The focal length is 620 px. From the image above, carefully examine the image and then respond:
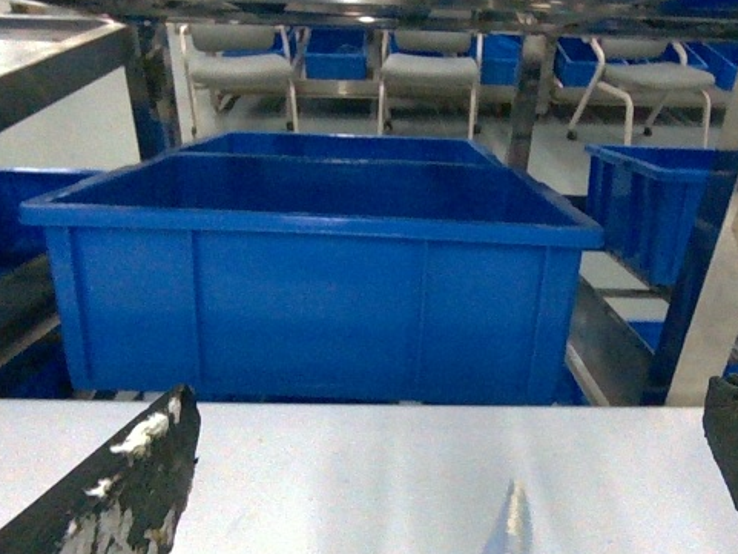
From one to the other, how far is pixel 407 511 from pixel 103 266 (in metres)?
0.316

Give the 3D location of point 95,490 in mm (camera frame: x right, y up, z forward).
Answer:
(-32, -25, 76)

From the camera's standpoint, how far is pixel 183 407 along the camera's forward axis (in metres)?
0.094

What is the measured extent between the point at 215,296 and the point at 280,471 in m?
0.170

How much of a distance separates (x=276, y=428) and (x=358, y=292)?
0.131 metres

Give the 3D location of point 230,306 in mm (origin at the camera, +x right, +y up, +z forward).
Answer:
(-116, -24, 532)

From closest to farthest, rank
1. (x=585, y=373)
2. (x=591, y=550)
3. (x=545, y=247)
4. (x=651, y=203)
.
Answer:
(x=591, y=550) → (x=545, y=247) → (x=585, y=373) → (x=651, y=203)

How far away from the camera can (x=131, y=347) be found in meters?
0.548

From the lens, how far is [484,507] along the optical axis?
1.316ft

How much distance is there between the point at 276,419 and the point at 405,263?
159 mm

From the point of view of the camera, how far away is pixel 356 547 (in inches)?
14.75

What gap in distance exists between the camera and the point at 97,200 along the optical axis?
2.000 feet

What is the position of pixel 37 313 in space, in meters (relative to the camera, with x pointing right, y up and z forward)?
(-0.392, -0.043, 0.756)

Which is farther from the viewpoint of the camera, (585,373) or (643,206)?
(643,206)

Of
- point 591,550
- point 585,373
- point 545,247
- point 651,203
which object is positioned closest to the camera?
point 591,550

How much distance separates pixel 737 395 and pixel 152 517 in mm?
87

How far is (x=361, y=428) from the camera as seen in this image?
45.8 centimetres

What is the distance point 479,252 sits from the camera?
0.505 meters

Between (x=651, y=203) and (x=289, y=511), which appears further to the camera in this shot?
(x=651, y=203)

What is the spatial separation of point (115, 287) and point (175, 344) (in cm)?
6.8

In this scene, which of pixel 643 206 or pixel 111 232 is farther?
pixel 643 206

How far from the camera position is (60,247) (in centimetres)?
51.9

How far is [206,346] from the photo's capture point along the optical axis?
54.6 centimetres
